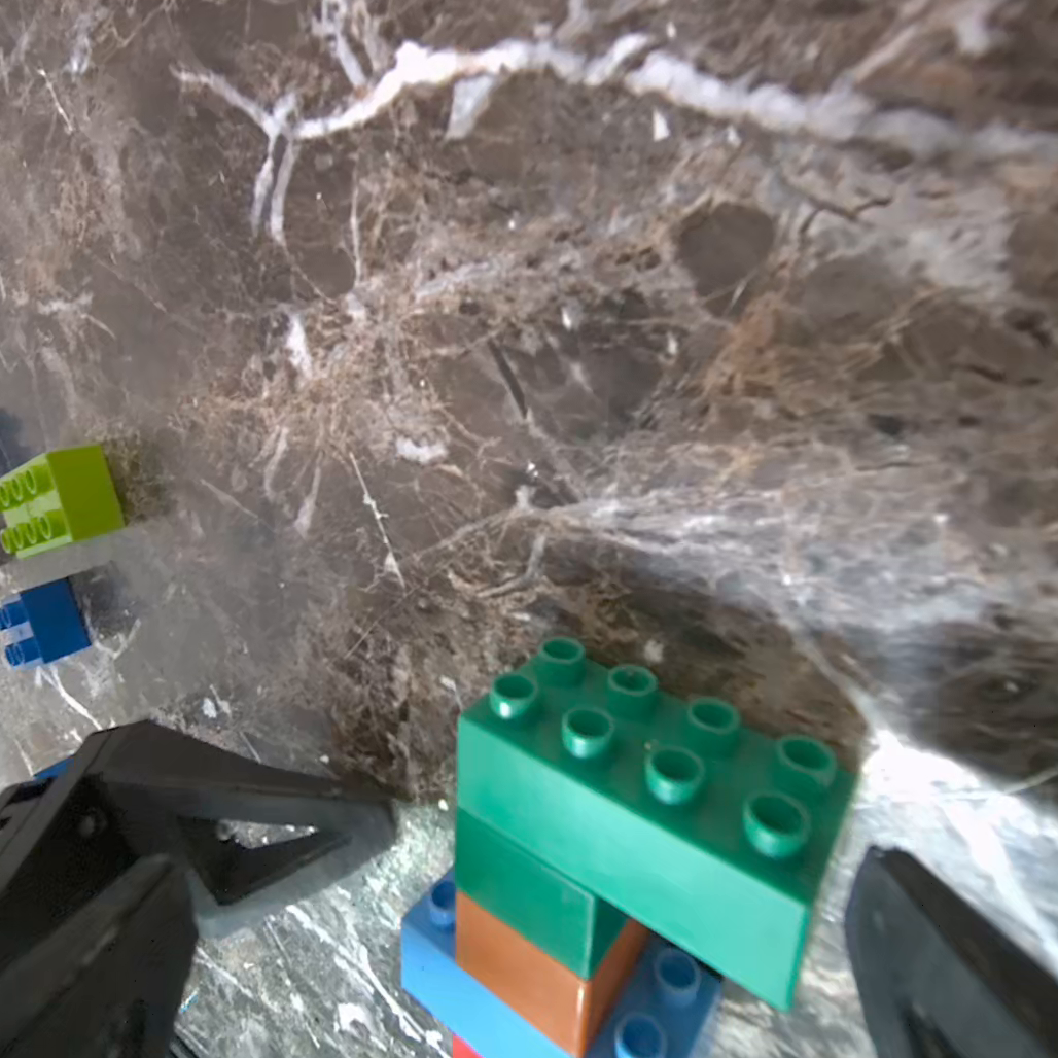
Operator: What's the range from the camera to the lime green brick at <688, 812>?
Robot: Roughly 0.108 metres.
Operator: Length of the lime green brick at <688, 812>?
Robot: Roughly 0.060 metres.
Operator: The lime green brick at <688, 812>: how wide?
Robot: Roughly 0.038 metres.
